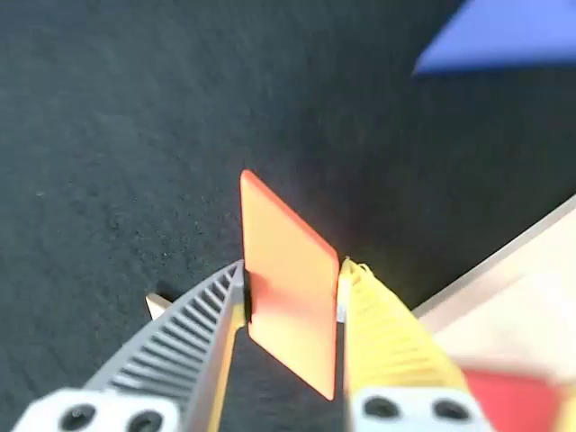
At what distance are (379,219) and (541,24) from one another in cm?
8.3

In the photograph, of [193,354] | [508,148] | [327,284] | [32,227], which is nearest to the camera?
[193,354]

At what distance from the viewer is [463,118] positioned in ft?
0.472

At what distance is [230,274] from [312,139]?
0.061m

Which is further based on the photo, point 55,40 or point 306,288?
point 55,40

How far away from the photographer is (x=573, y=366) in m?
0.158

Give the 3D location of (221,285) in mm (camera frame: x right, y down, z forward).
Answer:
(-16, 21, 117)

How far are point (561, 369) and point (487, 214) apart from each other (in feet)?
0.227

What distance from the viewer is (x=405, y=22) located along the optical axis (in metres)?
0.139

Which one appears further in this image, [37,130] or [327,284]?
[37,130]

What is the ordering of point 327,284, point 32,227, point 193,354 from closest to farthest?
point 193,354 → point 327,284 → point 32,227

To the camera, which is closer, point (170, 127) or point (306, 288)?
point (306, 288)

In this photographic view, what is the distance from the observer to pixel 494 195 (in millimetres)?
149

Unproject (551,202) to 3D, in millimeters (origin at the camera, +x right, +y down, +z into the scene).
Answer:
(98, -3, 147)

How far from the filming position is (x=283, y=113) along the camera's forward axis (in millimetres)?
150

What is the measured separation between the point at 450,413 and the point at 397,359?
0.016 metres

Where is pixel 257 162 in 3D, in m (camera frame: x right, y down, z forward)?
(-0.008, -0.018, 0.155)

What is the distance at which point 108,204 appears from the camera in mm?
165

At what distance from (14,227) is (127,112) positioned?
0.071 meters

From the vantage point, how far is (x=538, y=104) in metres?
0.140

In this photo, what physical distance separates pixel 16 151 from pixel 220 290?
0.369 ft

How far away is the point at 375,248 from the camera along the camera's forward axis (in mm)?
158

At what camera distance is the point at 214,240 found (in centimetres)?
16.4
